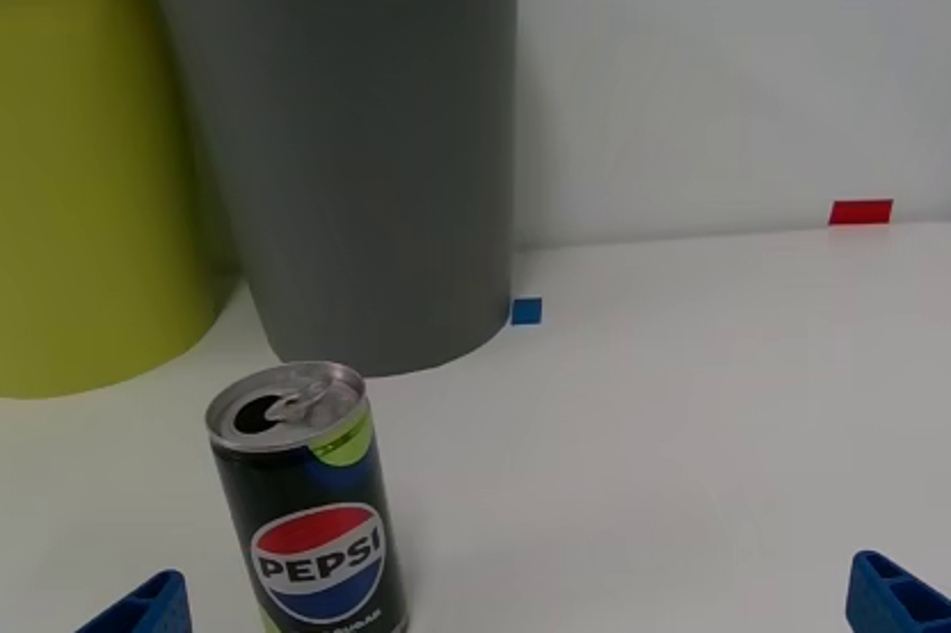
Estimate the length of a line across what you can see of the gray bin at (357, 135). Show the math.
Actual size ~ 16.3 cm
Edges: (213, 158), (513, 147)
Apparent size = sqrt((513 - 213)**2 + (158 - 147)**2) = 300 px
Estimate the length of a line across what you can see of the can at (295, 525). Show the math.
Actual size ~ 4.8 cm
Edges: (241, 538), (386, 505)
Apparent size = sqrt((386 - 241)**2 + (538 - 505)**2) = 149 px
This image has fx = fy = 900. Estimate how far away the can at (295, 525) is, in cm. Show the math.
Distance = focal length * actual size / apparent size = 900 * 4.8 / 149 = 29.0 cm
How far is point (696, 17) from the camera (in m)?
0.596
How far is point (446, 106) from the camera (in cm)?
45.2
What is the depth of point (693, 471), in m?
0.412
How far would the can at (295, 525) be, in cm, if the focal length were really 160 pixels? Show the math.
Distance = focal length * actual size / apparent size = 160 * 4.8 / 149 = 5.2 cm
